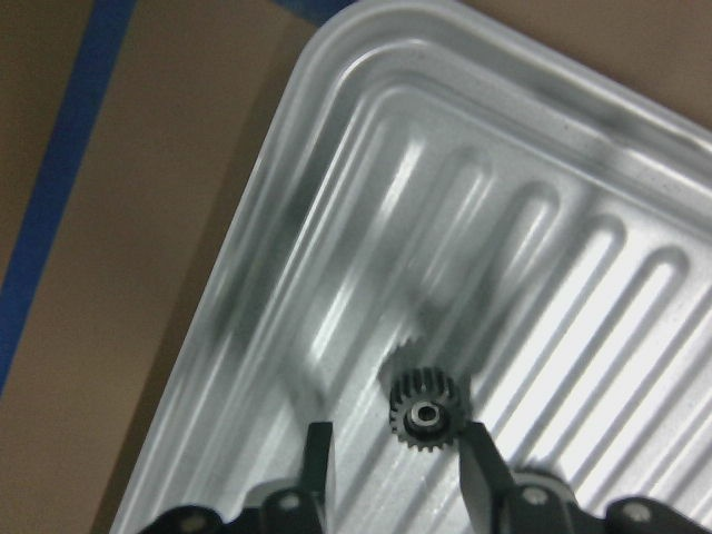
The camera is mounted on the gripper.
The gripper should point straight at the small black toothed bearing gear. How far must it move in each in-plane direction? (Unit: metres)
Right 0.008 m and up 0.019 m

